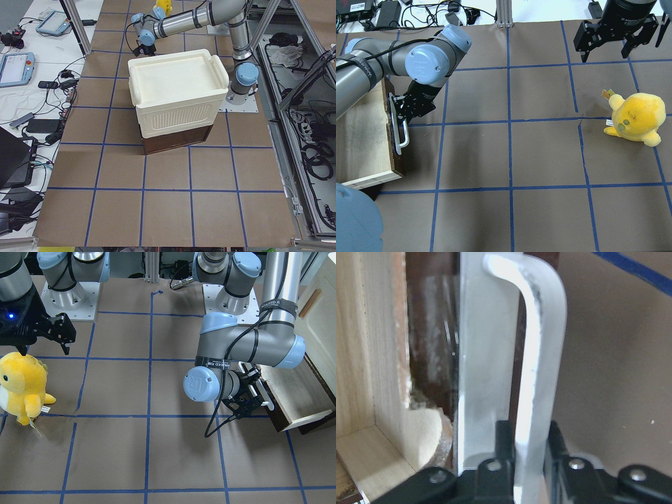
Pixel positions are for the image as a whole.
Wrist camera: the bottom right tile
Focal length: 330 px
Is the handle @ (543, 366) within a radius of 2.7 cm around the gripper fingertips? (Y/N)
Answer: N
